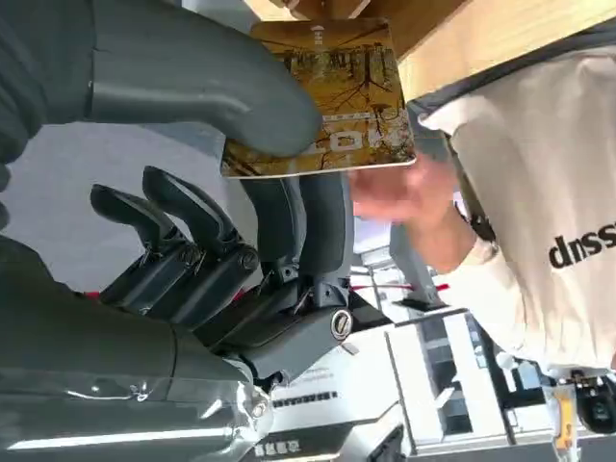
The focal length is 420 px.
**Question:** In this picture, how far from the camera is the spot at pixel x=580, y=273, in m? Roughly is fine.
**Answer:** Approx. 0.56m.

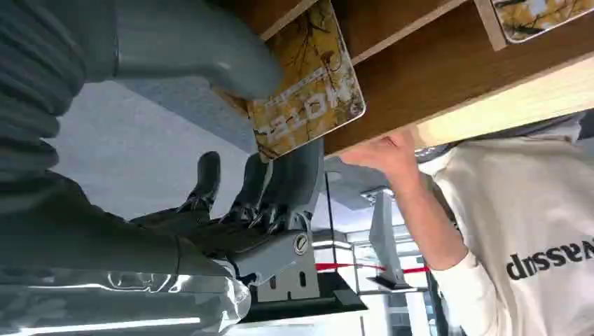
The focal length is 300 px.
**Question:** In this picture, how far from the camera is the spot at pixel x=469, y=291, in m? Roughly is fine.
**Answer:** Approx. 0.52m.

